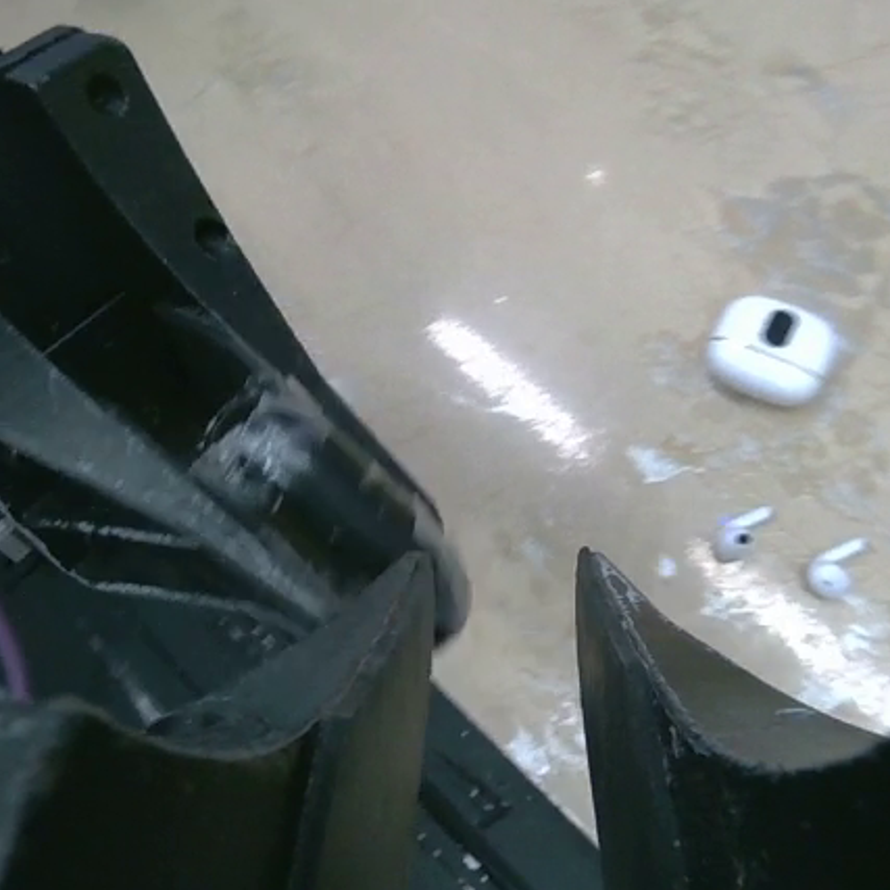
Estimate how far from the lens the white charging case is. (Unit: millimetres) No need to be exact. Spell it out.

Three hundred fifty-nine millimetres

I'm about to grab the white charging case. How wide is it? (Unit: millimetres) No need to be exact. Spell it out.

Fifty-three millimetres

